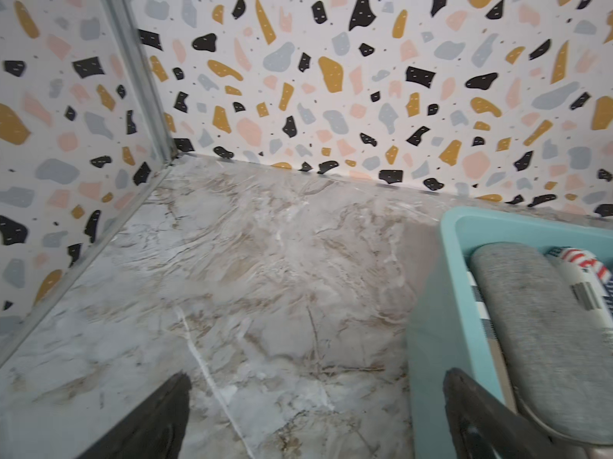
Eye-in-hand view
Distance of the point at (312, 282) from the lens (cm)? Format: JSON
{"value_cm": 39.0}
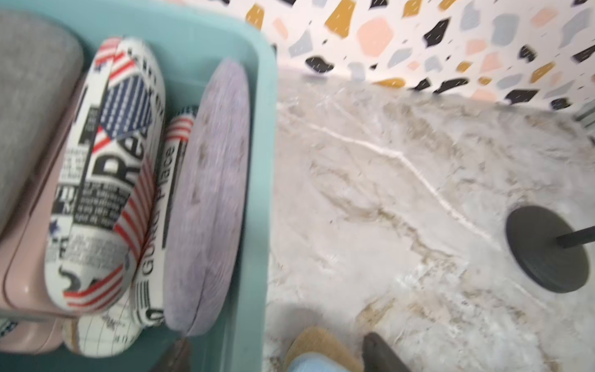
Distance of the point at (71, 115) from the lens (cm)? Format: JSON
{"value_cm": 16.1}
